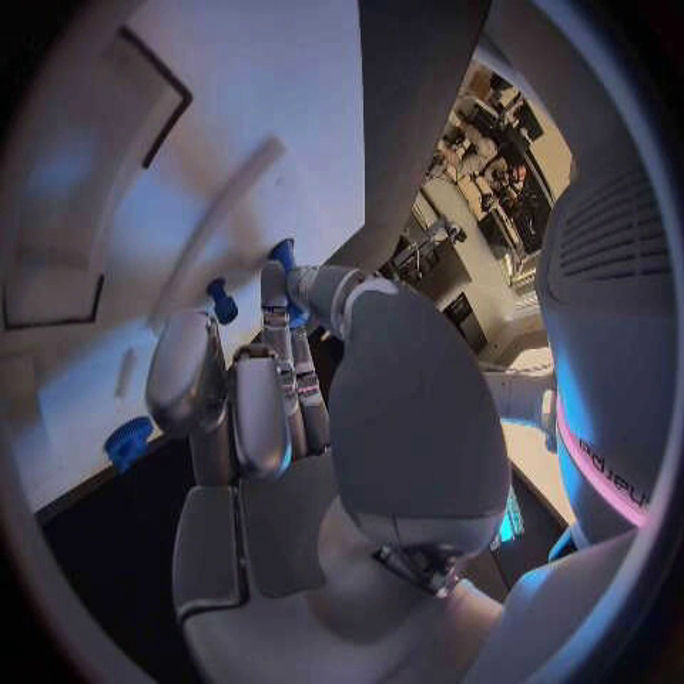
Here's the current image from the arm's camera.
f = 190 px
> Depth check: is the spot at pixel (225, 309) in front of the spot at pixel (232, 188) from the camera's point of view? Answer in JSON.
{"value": false}
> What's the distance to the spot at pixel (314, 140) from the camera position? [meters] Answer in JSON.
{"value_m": 0.073}
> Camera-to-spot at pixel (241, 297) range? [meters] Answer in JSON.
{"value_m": 0.132}
